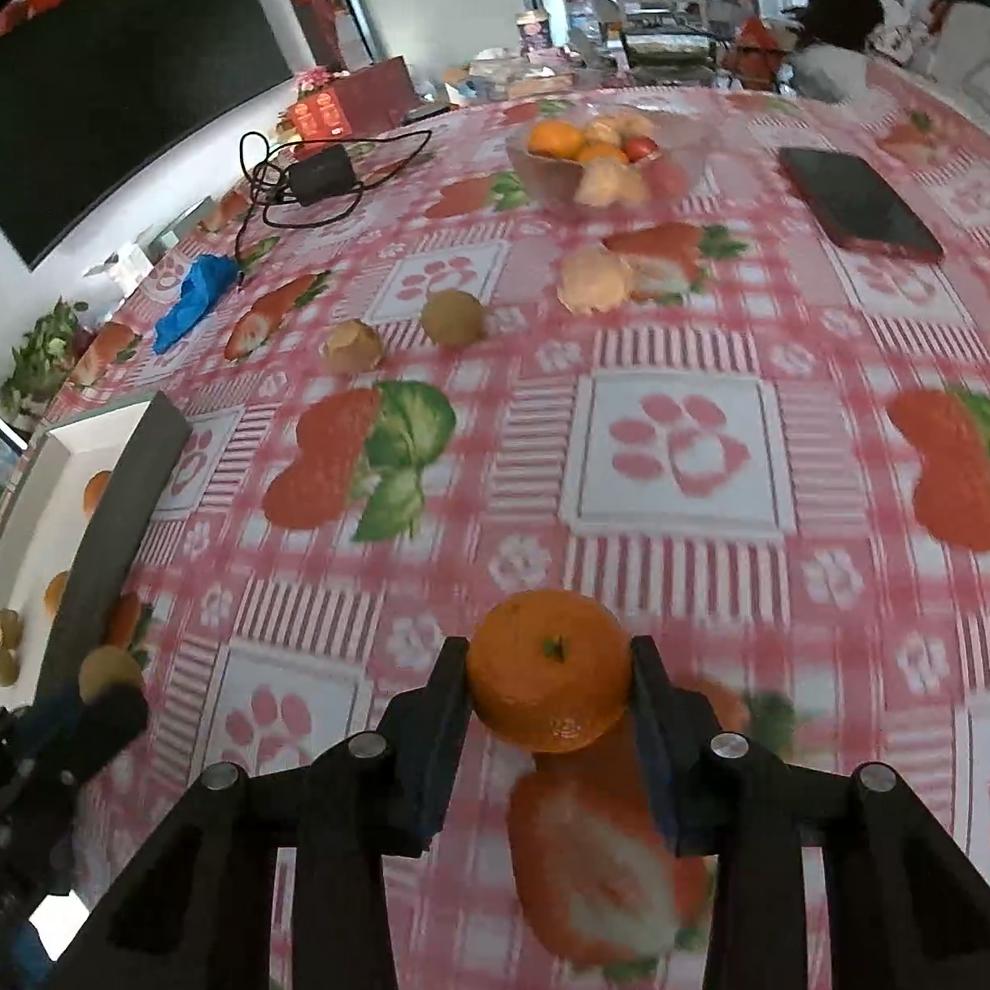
Which direction, right or left from the camera's perspective, does the blue glove travel if someone pushes it directly toward the orange at pixel x=551, y=653? Right
If both were identical tools, which would look larger to this wrist camera, the blue glove or the orange at pixel x=551, y=653? The orange
For someone behind the camera facing the same way, is the blue glove on their left-hand side? Yes
